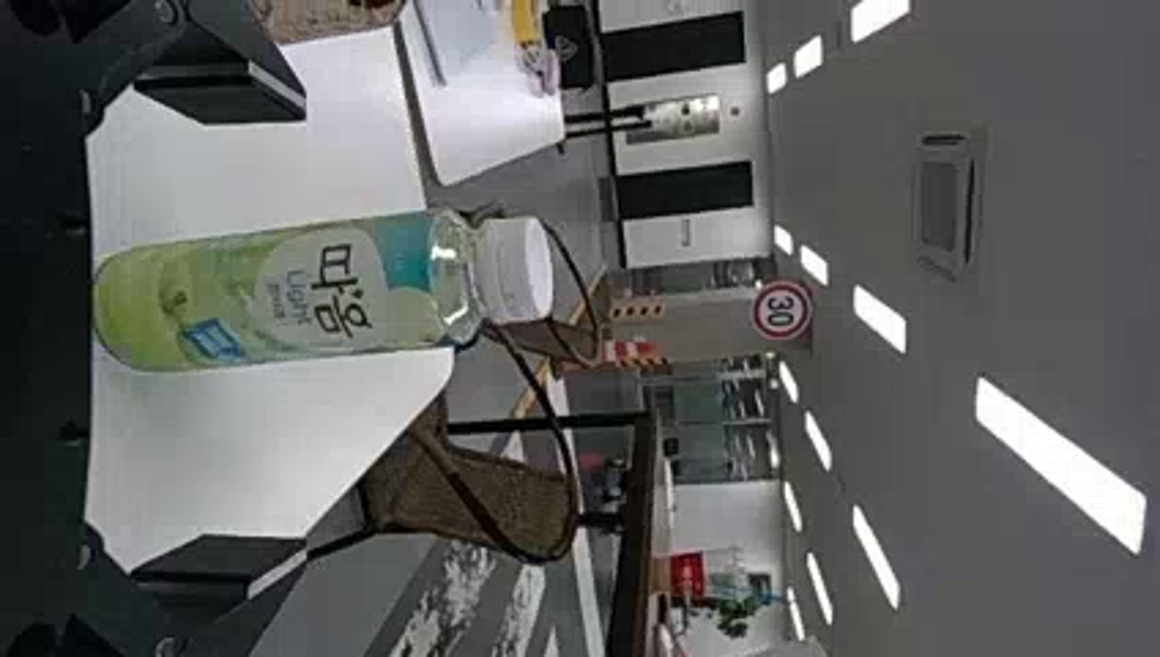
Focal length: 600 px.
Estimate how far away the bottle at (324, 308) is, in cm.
23.0
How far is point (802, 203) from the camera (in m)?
7.39
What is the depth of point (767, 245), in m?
9.63
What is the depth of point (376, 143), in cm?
49.4
